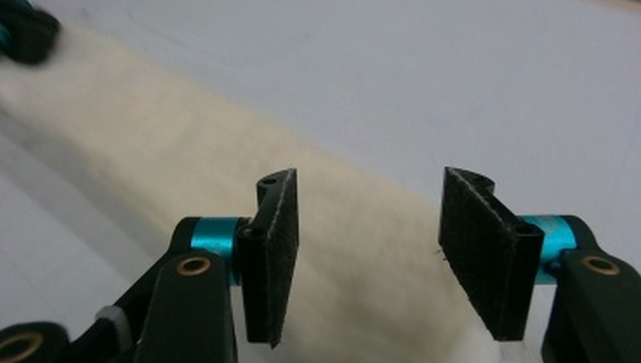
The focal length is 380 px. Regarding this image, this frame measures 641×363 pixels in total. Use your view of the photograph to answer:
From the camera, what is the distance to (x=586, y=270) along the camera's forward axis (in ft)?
0.21

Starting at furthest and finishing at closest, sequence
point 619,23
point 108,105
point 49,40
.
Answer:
point 619,23, point 49,40, point 108,105

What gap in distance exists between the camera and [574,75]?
232 mm

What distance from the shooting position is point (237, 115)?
0.18m

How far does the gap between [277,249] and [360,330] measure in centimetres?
6.7

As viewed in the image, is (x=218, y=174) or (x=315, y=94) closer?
(x=218, y=174)

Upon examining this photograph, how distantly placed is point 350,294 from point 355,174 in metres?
0.05

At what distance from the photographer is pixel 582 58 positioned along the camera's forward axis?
244 mm

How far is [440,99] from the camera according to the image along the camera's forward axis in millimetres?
220

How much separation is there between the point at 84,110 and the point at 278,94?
100mm

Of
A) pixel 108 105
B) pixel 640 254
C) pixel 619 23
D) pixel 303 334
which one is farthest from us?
pixel 619 23

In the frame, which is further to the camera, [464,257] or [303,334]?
[303,334]

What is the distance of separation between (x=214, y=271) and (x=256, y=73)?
0.642ft

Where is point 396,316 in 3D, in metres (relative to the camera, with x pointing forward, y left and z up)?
(0.128, -0.026, -0.047)

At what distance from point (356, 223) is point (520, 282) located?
0.08m

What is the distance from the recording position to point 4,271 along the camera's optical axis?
15.8 cm

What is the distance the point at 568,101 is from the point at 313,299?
19.2 cm

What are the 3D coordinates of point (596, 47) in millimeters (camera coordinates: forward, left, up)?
(251, -188, 91)

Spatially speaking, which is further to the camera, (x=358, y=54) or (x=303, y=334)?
(x=358, y=54)

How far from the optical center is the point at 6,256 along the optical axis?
16.3 centimetres

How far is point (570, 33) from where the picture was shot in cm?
26.3

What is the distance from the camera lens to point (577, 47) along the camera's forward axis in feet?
0.83

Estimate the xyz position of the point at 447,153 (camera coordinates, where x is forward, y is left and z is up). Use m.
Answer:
(0.193, -0.065, 0.014)
